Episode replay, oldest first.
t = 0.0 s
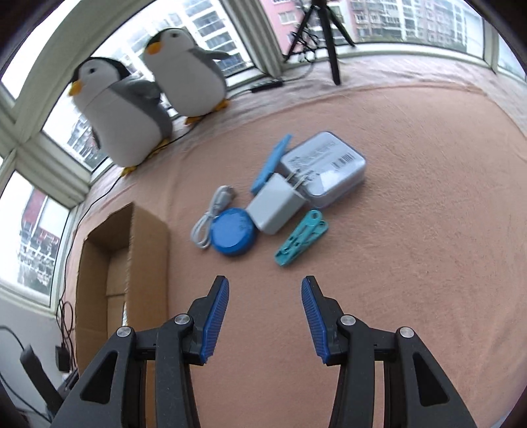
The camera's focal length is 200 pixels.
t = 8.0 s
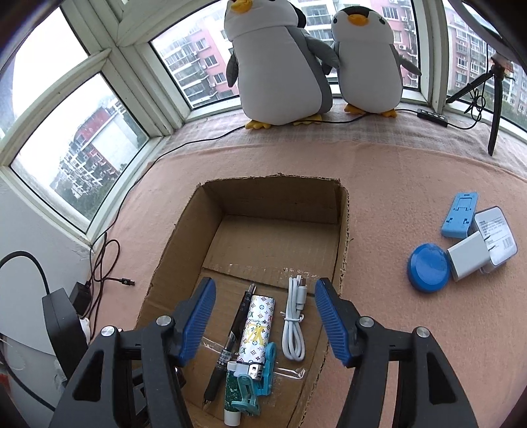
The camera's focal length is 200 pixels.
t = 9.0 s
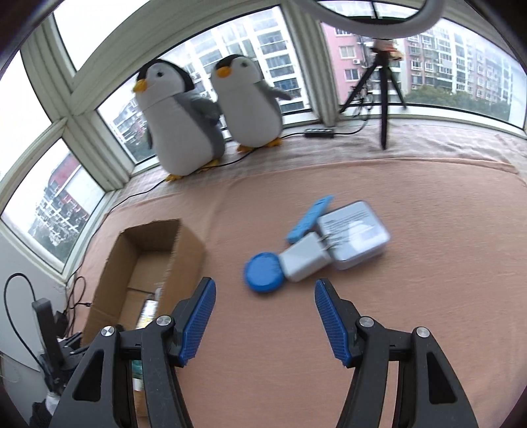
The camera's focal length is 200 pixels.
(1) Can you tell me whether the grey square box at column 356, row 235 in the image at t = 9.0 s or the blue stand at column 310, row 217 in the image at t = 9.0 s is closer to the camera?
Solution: The grey square box.
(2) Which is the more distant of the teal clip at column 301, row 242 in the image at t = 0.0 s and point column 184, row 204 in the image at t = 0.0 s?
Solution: Point column 184, row 204 in the image at t = 0.0 s.
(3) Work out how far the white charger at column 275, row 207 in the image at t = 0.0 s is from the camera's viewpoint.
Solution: About 179 millimeters.
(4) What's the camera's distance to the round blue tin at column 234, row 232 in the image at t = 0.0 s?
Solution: About 200 millimeters.
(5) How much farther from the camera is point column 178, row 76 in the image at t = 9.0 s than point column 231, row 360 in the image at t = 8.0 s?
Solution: 137 millimeters.
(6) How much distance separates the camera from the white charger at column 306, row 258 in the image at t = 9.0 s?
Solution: About 207 millimeters.
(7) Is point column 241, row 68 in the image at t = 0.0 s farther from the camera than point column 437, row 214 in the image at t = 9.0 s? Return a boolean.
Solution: True
